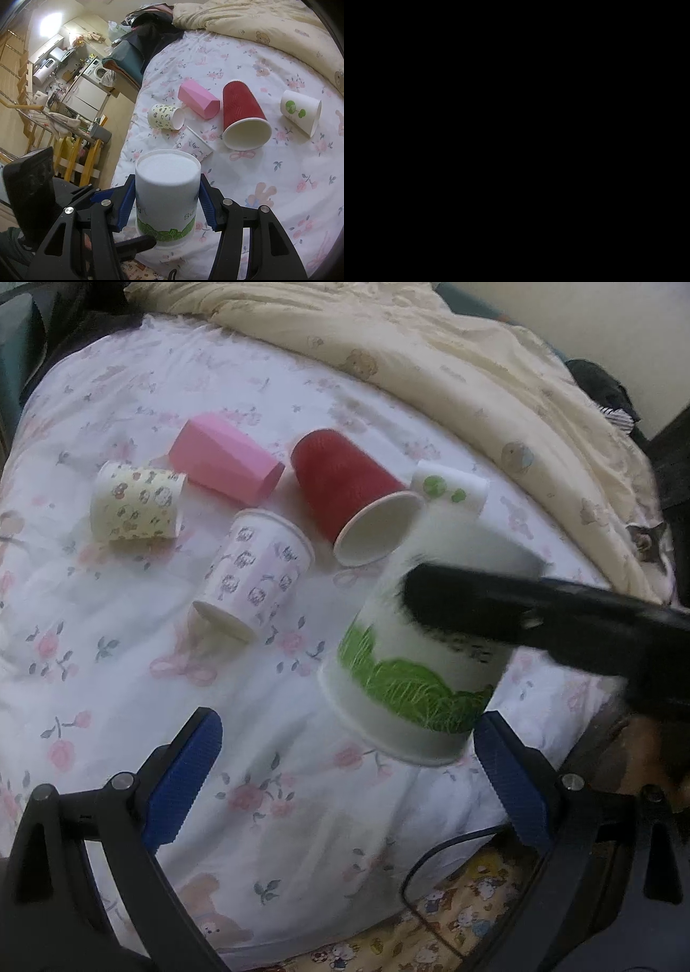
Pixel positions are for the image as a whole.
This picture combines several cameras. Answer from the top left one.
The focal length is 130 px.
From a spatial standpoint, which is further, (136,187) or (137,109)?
(137,109)

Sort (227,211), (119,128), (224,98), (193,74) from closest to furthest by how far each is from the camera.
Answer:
(227,211) < (224,98) < (193,74) < (119,128)

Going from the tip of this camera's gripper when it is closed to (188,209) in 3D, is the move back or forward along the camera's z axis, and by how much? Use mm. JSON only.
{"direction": "back", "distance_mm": 39}

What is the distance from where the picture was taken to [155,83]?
47.2 centimetres

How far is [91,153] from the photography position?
55.34 inches

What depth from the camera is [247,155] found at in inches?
8.15

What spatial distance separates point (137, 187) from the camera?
0.093 metres

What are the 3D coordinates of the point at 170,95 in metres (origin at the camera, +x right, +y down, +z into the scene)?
(0.012, -0.151, 0.402)

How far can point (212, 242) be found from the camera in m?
0.162

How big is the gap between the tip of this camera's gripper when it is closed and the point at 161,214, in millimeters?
44

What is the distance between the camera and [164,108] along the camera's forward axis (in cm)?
30.4

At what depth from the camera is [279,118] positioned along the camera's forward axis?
0.620 feet

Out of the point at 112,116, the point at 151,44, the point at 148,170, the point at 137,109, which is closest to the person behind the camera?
the point at 148,170

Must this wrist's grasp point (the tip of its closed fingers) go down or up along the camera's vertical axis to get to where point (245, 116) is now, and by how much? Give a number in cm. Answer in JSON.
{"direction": "up", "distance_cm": 7.5}

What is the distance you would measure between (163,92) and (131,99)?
2.346 feet

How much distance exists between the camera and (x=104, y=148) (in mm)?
1590

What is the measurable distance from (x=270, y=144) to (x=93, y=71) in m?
3.029

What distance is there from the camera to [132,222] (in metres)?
0.265

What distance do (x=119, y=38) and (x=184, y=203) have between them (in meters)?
0.913

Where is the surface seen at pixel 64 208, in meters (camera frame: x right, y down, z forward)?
(-0.136, 0.086, 0.120)

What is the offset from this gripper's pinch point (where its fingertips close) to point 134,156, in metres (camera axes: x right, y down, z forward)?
(-0.092, 0.002, 0.238)

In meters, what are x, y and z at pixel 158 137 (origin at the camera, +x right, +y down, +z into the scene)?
(-0.023, -0.016, 0.356)

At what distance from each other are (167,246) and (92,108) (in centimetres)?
271.0

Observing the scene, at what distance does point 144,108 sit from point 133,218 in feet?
1.114

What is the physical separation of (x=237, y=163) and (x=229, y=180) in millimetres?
34

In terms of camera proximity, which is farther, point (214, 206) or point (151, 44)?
point (151, 44)

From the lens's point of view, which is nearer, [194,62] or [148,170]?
[148,170]
